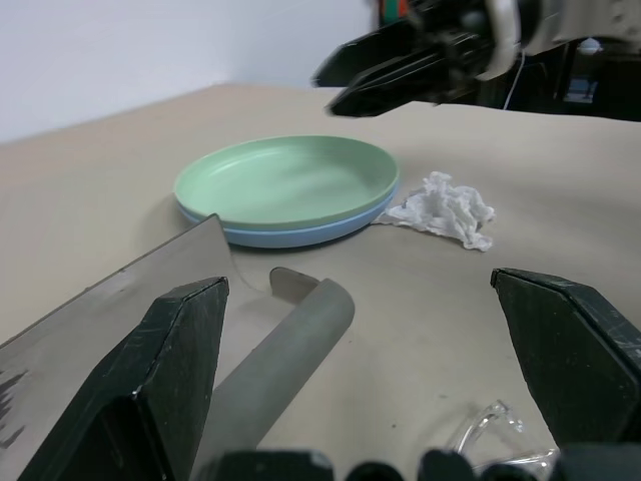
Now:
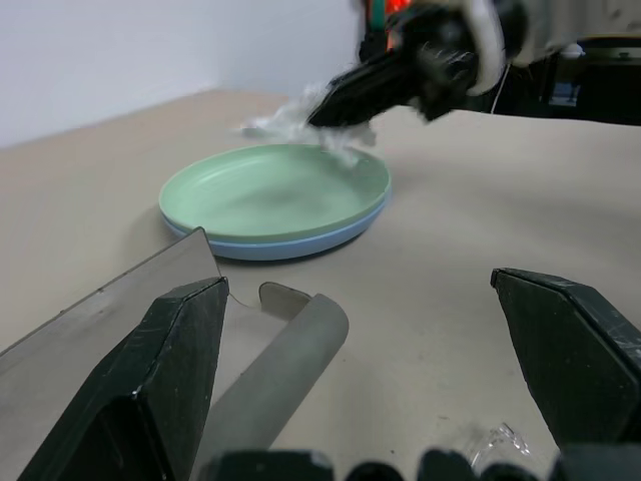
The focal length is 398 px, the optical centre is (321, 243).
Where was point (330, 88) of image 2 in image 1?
moved
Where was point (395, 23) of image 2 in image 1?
moved
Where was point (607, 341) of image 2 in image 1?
on the gripper
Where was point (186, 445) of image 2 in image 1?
on the gripper
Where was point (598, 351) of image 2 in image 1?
on the gripper
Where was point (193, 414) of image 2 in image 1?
on the gripper
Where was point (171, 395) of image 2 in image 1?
on the gripper
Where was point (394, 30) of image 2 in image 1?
moved
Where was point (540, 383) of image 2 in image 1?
on the gripper
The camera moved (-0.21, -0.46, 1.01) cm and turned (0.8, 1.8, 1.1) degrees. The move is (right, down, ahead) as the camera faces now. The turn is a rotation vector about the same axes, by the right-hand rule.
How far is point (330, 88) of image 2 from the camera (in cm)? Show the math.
Same point in image 1: it moved, so can't triangulate
Depth by eye: about 26.8 cm
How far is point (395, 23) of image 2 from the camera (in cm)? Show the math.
Same point in image 1: it moved, so can't triangulate
Depth by eye: about 23.9 cm
